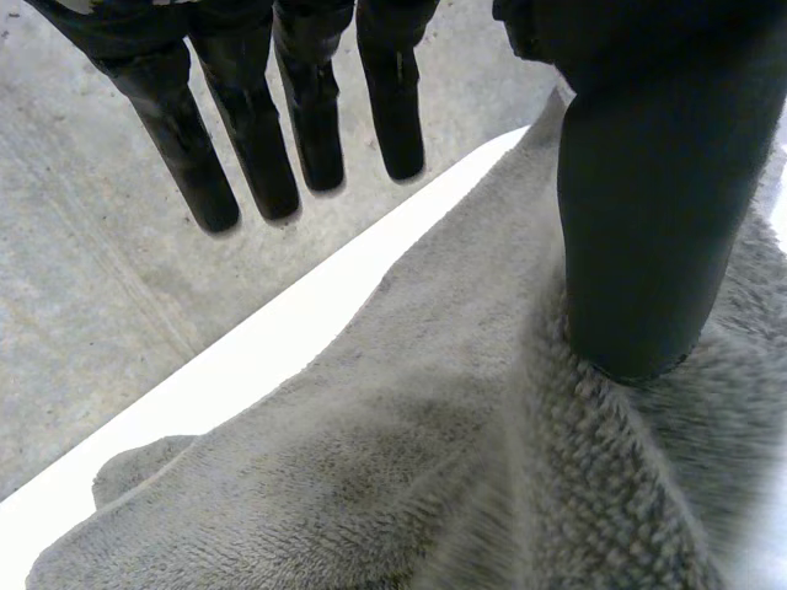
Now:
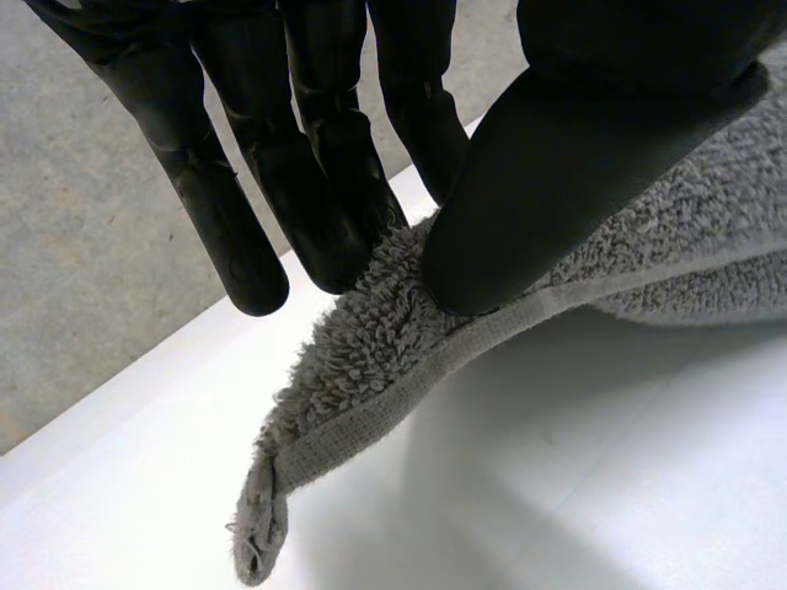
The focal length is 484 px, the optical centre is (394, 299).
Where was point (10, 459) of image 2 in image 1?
out of view
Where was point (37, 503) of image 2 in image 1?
out of view
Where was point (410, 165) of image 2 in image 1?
[272, 300]
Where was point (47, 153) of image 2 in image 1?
out of view
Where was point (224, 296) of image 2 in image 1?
[39, 473]
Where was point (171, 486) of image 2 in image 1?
out of view
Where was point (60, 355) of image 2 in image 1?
out of view
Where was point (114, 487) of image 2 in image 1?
out of view
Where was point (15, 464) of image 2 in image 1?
out of view
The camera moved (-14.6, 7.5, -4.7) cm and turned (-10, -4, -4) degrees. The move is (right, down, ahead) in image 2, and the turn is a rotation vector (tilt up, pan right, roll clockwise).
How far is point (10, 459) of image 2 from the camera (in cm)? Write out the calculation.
Same point in image 1: out of view, so can't triangulate
Depth ≈ 53.0 cm
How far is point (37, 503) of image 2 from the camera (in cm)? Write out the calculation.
Same point in image 1: out of view, so can't triangulate
Depth ≈ 42.3 cm
